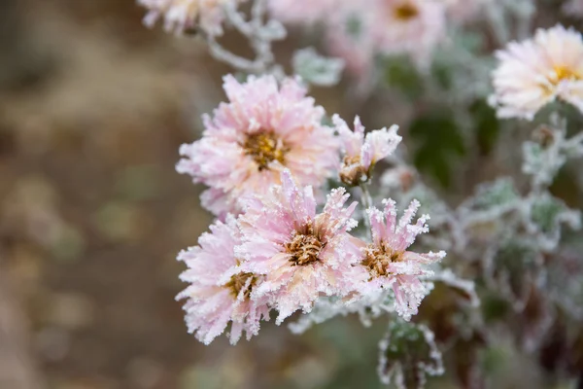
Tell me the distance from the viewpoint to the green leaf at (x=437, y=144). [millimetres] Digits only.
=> 521
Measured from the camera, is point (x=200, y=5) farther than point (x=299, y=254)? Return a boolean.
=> true
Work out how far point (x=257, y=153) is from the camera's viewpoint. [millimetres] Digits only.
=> 368
